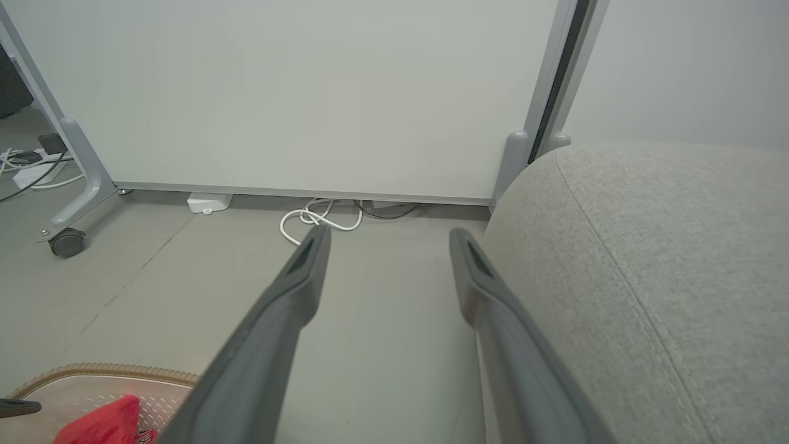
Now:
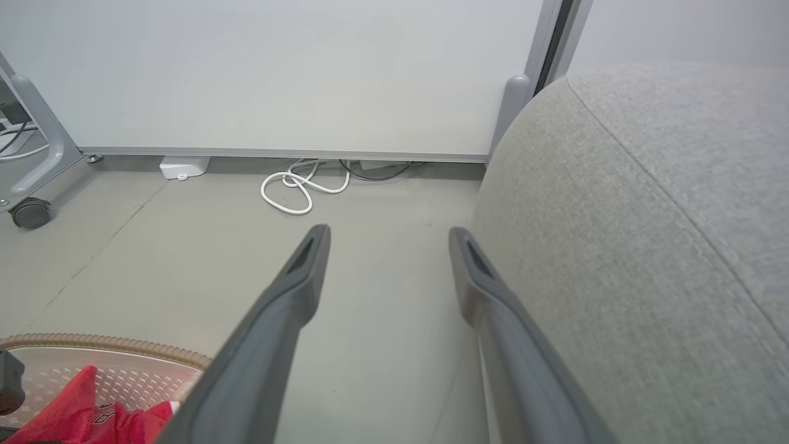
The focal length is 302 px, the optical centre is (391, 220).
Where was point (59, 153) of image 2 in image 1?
[96, 187]
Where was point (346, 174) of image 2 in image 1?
[359, 212]
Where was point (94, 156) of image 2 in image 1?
[124, 189]
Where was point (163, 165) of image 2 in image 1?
[190, 200]
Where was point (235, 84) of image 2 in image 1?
[263, 132]
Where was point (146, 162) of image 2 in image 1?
[174, 196]
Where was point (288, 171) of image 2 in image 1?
[305, 209]
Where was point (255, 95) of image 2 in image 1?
[280, 142]
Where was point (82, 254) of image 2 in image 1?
[114, 283]
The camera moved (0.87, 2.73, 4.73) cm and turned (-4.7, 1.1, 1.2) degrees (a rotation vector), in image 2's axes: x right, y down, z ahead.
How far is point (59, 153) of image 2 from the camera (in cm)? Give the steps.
Match in image 1: (96, 187)
Lens distortion: too large to triangulate
Depth ≈ 63.3 cm
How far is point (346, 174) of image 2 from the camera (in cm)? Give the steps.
Match in image 1: (359, 212)
Lens distortion: small
Without the rotation = (359, 212) rotated by (4.7, -1.1, -1.2) degrees = (353, 188)
Shift in y = 188 - 174 = 14 px
Pixels from centre = 188 - 220 = -32 px
Depth = (focal length · move down - pixels from centre · move ahead) / shift = (302 · 2.73 - (-32) · 4.73) / 14 = (824.46 - (-151.36)) / 14 = 975.82 / 14 = 69.7 cm
